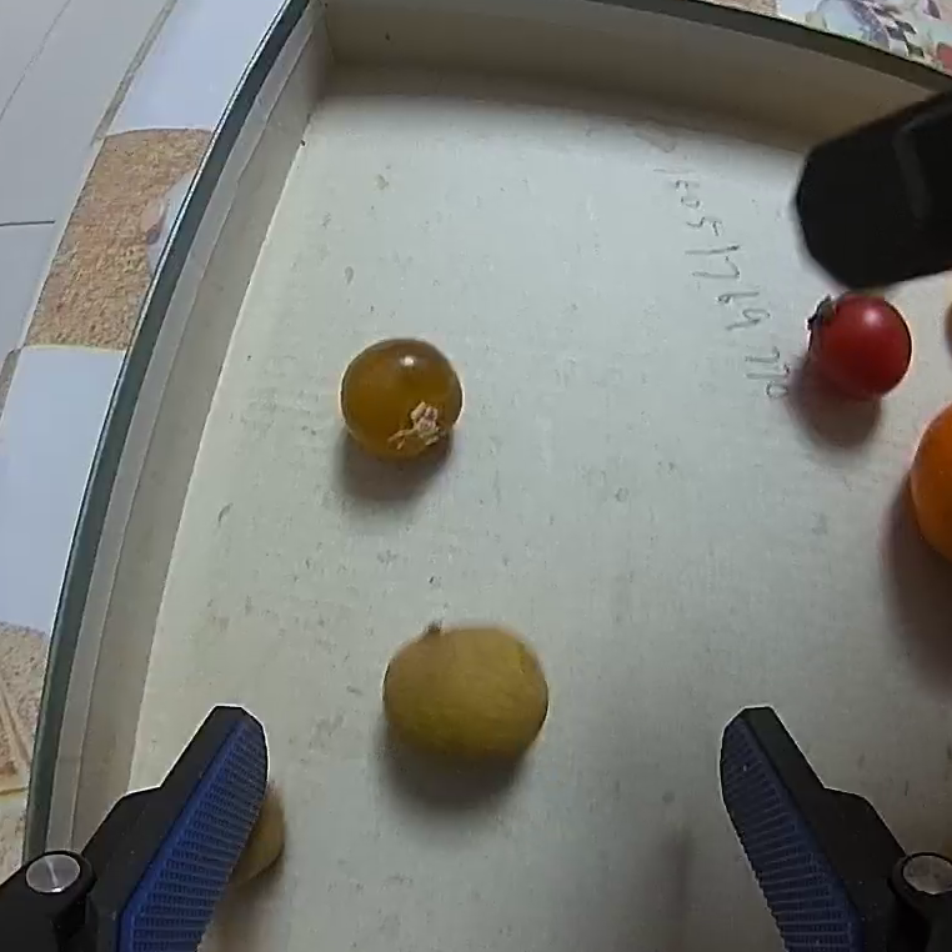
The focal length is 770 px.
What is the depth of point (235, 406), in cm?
16.1
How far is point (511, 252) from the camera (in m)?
0.167
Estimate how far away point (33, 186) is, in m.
0.848
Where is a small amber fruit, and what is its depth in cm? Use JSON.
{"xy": [397, 391], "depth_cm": 13.9}
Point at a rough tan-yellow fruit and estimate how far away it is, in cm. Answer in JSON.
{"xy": [467, 690], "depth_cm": 12.4}
